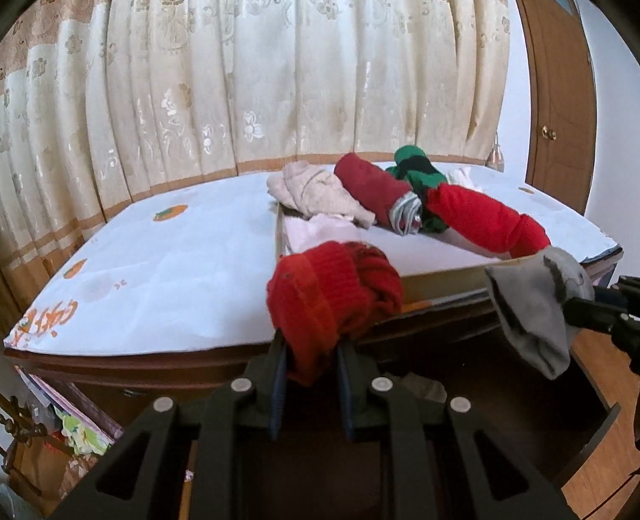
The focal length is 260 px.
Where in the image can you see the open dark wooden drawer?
[589, 437]

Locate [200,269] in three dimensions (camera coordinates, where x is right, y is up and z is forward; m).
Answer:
(-0.134, -0.010, 0.267)

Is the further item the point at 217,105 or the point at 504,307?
the point at 217,105

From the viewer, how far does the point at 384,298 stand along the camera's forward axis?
0.402ft

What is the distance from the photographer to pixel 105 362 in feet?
0.518

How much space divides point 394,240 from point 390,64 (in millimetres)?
567

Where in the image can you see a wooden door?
[560,108]

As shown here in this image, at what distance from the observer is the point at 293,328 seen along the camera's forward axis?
0.332ft

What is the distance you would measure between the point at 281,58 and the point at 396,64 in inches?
11.95

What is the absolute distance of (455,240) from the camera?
0.295 meters

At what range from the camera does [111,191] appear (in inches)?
21.89

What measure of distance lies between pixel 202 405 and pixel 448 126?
33.72 inches

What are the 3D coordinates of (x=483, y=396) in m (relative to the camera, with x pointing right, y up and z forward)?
(0.216, -0.176, 0.254)

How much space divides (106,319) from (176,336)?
0.354 ft

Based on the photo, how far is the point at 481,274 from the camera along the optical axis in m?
0.200

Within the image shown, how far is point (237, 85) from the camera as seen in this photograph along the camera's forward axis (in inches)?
19.96

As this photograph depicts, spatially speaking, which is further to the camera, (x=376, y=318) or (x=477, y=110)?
(x=477, y=110)

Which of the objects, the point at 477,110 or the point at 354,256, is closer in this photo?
the point at 354,256

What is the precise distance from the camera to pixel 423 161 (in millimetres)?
322
